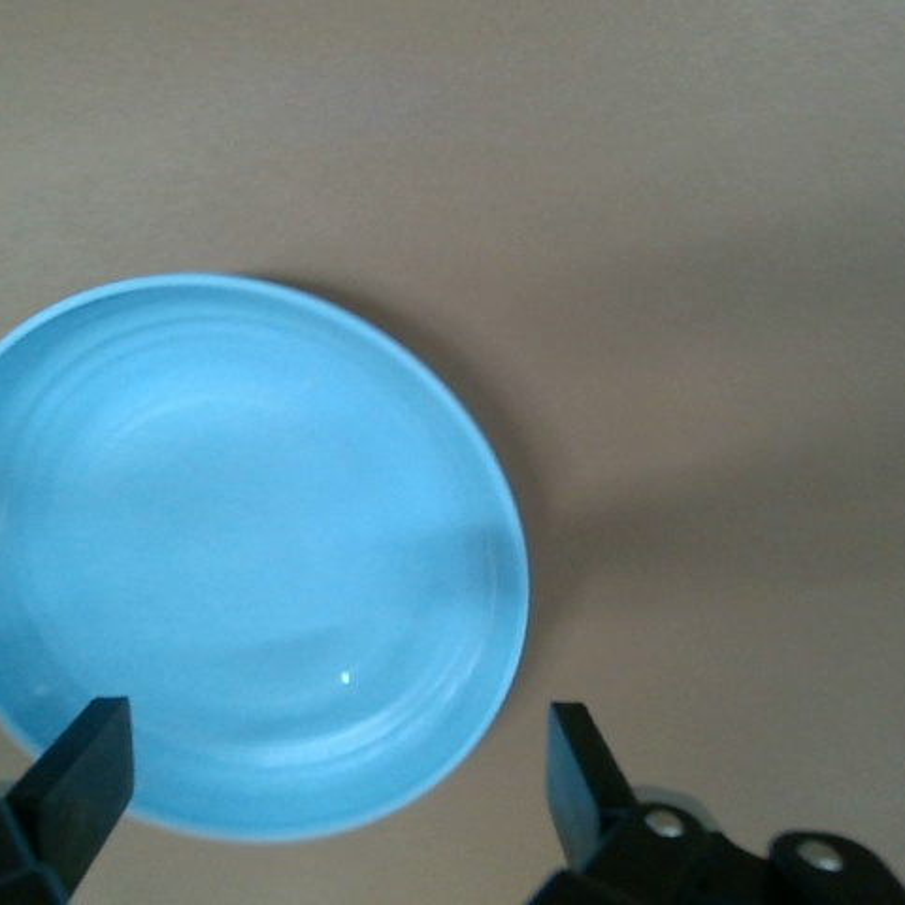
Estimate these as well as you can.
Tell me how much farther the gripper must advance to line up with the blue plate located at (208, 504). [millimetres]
86 millimetres.
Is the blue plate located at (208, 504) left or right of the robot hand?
Left.
